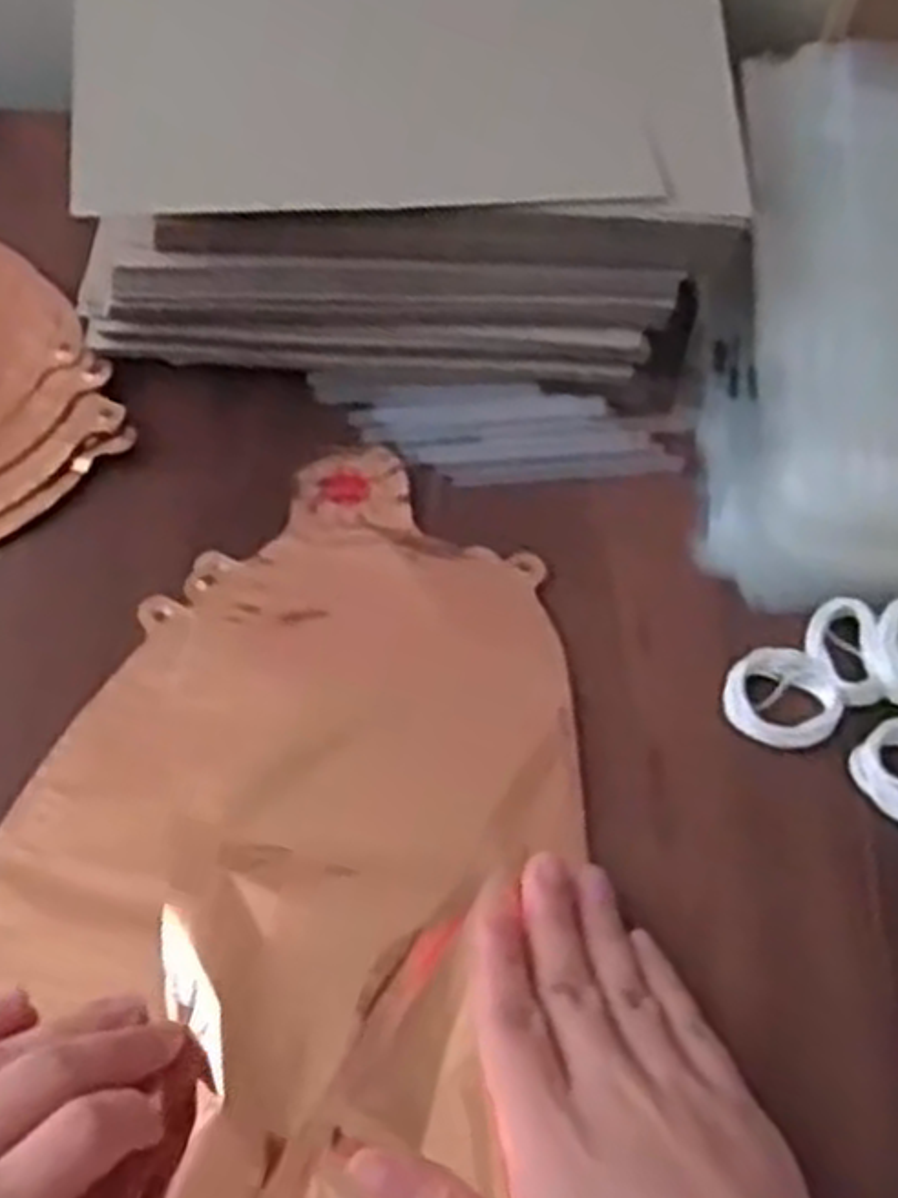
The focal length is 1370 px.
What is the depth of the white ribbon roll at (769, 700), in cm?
43.0
